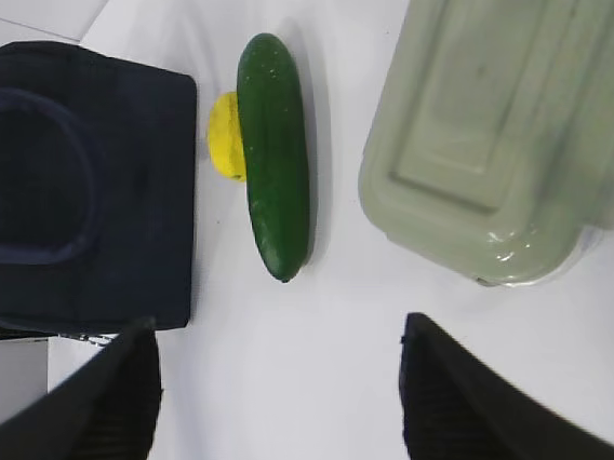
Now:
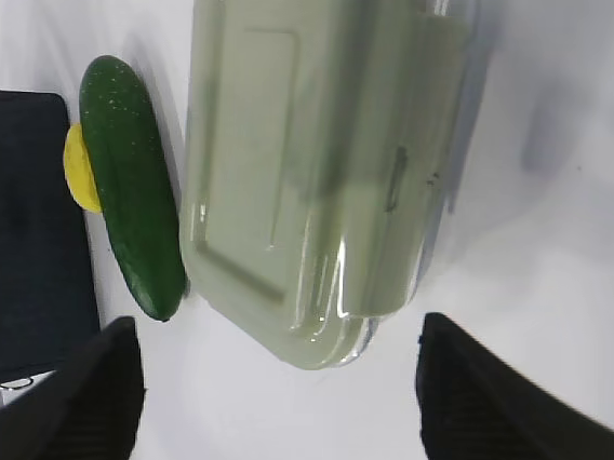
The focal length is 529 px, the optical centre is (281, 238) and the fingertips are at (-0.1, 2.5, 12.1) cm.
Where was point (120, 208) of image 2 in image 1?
[265, 167]
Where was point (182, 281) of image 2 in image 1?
[304, 248]
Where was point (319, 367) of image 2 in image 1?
[524, 279]
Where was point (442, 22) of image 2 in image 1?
out of view
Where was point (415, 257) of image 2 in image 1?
out of view
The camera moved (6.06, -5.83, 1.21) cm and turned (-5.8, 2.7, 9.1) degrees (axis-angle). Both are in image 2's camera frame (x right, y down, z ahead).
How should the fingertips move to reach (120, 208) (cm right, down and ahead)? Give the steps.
Same point in image 1: (265, 167)
Lens distortion: small
Corrected for the turn = (265, 167) rotated by (5.8, -2.7, -9.1) degrees = (224, 117)
Shift in x = 224 - 120 = 104 px
Pixels from centre = 224 - 281 = -57 px
Depth = (focal length · move right - pixels from centre · move ahead) / shift = (529 · 6.06 - (-57) · 1.21) / 104 = (3205.74 - (-68.97)) / 104 = 3274.71 / 104 = 31.5 cm
Right of the camera = (x - centre x) · depth / focal length = (120 - 281) · 31.5 / 529 = -9.6 cm
Down from the camera = (y - centre y) · depth / focal length = (208 - 238) · 31.5 / 529 = -1.8 cm
From the fingertips = (right, down, depth) - fingertips = (-9.6, -1.8, 31.5) - (-0.1, 2.5, 12.1) = (-9.5, -4.3, 19.4) cm
Between the fingers? no
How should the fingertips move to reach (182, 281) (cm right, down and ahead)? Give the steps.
Same point in image 1: (304, 248)
Lens distortion: small
Corrected for the turn = (304, 248) rotated by (5.8, -2.7, -9.1) degrees = (276, 193)
Shift in x = 276 - 182 = 94 px
Pixels from centre = 276 - 281 = -5 px
Depth = (focal length · move right - pixels from centre · move ahead) / shift = (529 · 6.06 - (-5) · 1.21) / 94 = (3205.74 - (-6.05)) / 94 = 3211.79 / 94 = 34.2 cm
Right of the camera = (x - centre x) · depth / focal length = (182 - 281) · 34.2 / 529 = -6.4 cm
Down from the camera = (y - centre y) · depth / focal length = (281 - 238) · 34.2 / 529 = 2.8 cm
From the fingertips = (right, down, depth) - fingertips = (-6.4, 2.8, 34.2) - (-0.1, 2.5, 12.1) = (-6.3, 0.3, 22.1) cm
Between the fingers? no
